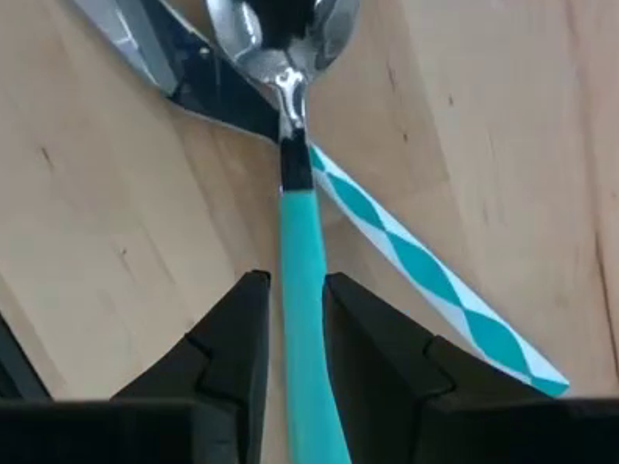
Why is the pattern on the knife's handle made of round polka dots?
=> It isn't polka dots; the knife's handle has a pattern of diamond shapes.
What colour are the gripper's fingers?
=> Black
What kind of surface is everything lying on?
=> Everything is lying on a light-coloured wooden surface.
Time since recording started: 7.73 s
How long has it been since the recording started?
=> It has been 7.73 seconds since the recording started.
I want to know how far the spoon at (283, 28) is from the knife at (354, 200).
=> Straight line: 5.1 centimeters.
